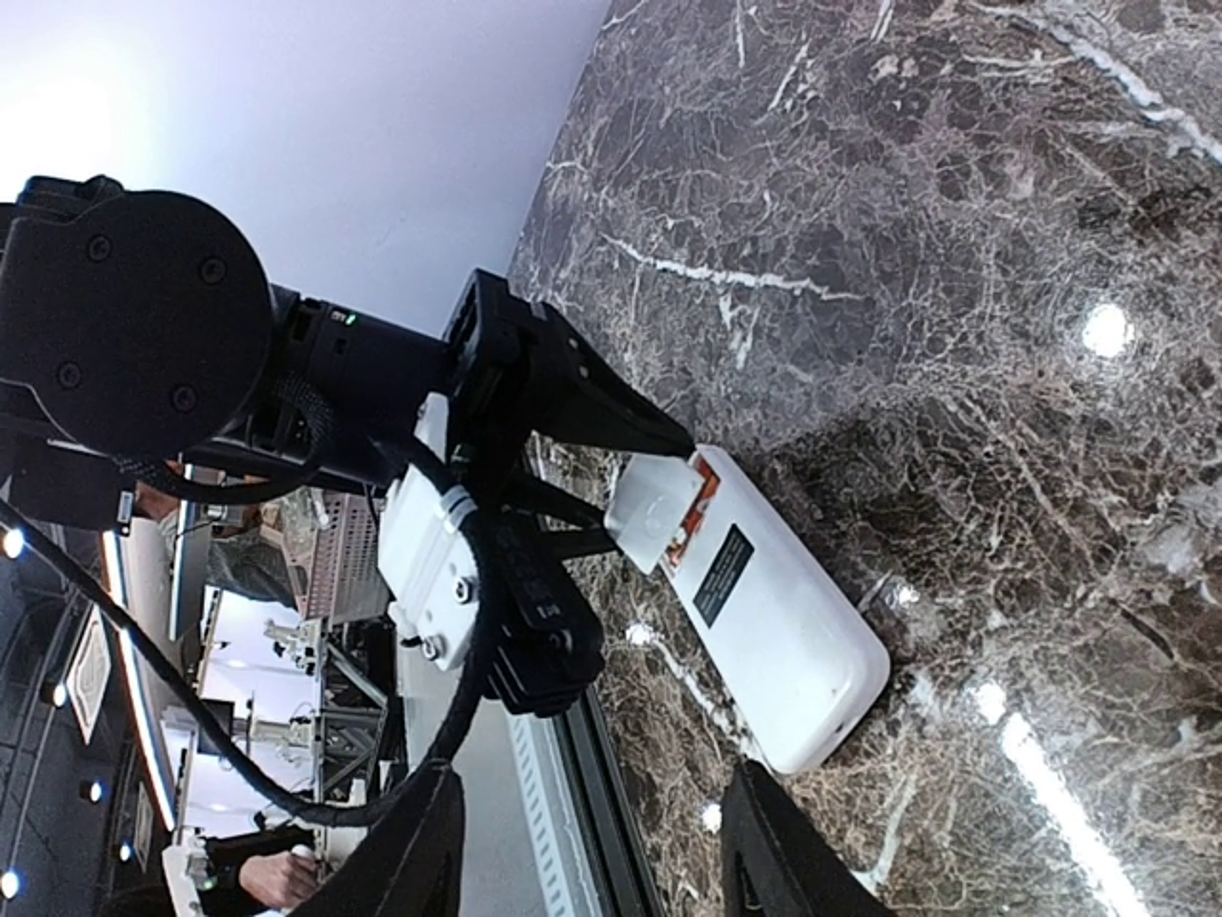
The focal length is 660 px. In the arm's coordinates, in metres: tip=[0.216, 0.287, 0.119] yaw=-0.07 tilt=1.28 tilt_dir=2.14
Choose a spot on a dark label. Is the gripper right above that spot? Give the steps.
Dark label: at (736, 553)
Going straight down, the gripper lands at: (984, 739)
Gap right in the picture ≈ -0.079 m
Gap up in the picture ≈ 0.073 m
Picture right, in the arm's axes = (cos(yaw), sin(yaw)) = (cos(-0.07), sin(-0.07)) = (0.998, -0.070)
Picture up, in the arm's axes = (-sin(yaw), cos(yaw)) = (0.070, 0.998)
Move = gap right * picture right + gap up * picture up = -0.079 * (0.998, -0.070) + 0.073 * (0.070, 0.998) = (-0.074, 0.078) m
Goal = tip + move = (0.216, 0.287) + (-0.074, 0.078) = (0.142, 0.365) m
Distance to move = sqrt((-0.074)^2 + 0.078^2) = 0.108 m
Lined up (within 0.02 m)? 0.108 >= 0.02, so no
